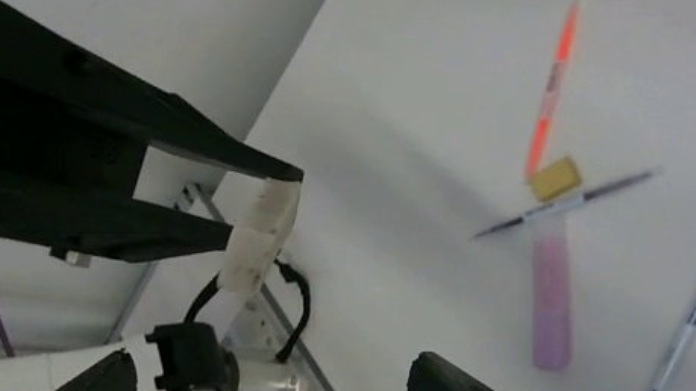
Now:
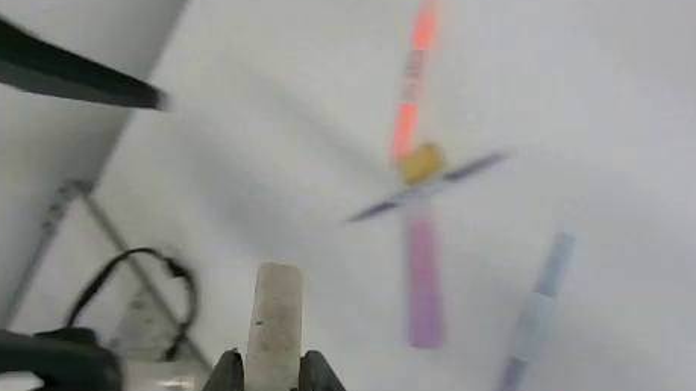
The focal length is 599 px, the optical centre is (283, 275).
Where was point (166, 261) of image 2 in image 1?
[281, 266]
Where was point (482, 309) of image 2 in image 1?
[618, 336]
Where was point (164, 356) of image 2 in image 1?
[276, 358]
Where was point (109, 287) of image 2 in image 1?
[226, 287]
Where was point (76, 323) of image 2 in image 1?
[197, 318]
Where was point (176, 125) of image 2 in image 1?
[299, 133]
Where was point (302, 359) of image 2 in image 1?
on the gripper
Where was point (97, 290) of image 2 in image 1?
[213, 290]
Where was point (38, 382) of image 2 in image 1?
[159, 370]
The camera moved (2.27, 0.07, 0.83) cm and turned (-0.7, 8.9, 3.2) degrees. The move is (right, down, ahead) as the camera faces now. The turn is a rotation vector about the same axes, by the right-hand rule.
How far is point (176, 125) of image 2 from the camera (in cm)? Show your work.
Match in image 1: (299, 133)
Lens distortion: small
Without the rotation = (299, 133) rotated by (0.7, -8.9, -3.2) degrees = (197, 126)
Parallax in x = 197 - 176 = 21 px
Pixels from centre = 197 - 283 = -86 px
Depth = (focal length · move right - pixels from centre · move ahead) / parallax = (599 · 2.27 - (-86) · 0.83) / 21 = (1359.73 - (-71.38)) / 21 = 1431.11 / 21 = 68.1 cm
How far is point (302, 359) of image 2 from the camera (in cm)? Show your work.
Match in image 1: it moves with the camera, so can't triangulate
Depth ≈ 13.5 cm
